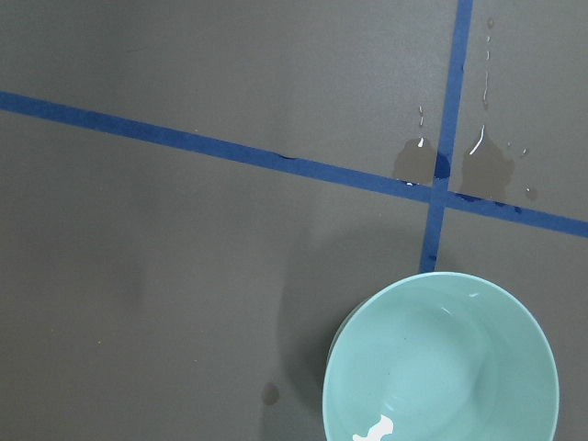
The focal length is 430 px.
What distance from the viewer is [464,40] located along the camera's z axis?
26.5 cm

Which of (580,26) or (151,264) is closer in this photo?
(151,264)

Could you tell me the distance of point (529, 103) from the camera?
268 millimetres

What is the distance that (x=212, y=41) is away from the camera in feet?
0.81

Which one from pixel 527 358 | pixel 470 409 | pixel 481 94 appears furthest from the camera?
pixel 481 94

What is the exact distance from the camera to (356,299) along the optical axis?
24.7 centimetres

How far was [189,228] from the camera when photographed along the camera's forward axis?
0.24 meters

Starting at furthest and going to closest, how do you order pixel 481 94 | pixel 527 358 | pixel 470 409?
pixel 481 94
pixel 470 409
pixel 527 358

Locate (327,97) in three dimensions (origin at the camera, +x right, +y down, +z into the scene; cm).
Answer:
(2.0, -7.4, 25.2)

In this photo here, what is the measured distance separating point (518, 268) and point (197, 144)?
206 mm

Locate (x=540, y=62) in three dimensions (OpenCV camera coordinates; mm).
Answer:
(157, -102, 271)

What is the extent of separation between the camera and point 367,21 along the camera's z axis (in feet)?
0.85

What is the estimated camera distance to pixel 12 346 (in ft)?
0.73

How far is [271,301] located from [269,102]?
115mm

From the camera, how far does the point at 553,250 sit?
264mm

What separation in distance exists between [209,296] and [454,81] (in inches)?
7.68

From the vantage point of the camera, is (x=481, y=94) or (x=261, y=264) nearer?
(x=261, y=264)

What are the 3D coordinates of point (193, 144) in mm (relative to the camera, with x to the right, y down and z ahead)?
(-57, -44, 241)

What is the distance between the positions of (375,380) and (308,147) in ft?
0.45

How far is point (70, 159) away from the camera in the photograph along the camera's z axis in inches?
9.13

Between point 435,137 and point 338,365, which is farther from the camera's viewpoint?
point 435,137

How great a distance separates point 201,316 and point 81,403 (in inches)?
3.01

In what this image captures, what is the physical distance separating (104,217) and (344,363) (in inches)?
6.06
